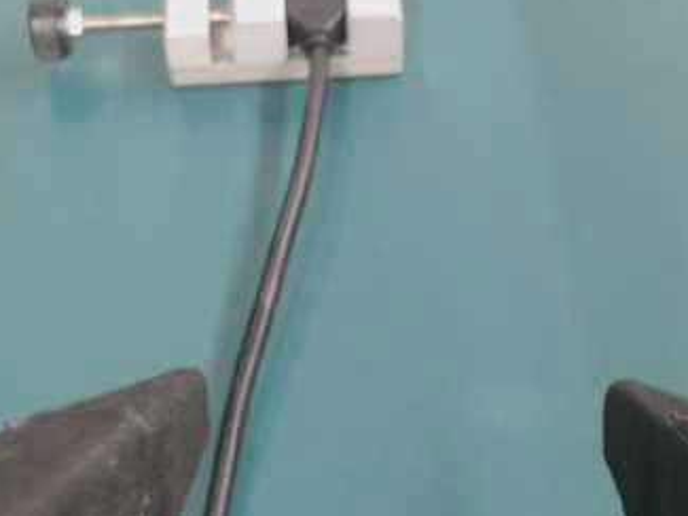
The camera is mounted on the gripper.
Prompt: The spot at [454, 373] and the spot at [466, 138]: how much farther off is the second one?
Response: Approximately 5.1 cm.

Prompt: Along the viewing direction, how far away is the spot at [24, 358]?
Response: Approximately 32.3 cm.

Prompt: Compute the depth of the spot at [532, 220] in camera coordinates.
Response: Approximately 34.9 cm.

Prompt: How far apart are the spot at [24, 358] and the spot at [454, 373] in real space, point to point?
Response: Approximately 10.3 cm.

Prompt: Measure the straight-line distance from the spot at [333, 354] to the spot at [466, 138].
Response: Approximately 8.1 cm.

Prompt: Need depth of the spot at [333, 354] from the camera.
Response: Approximately 32.3 cm.

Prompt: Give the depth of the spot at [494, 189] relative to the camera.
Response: Approximately 35.7 cm.

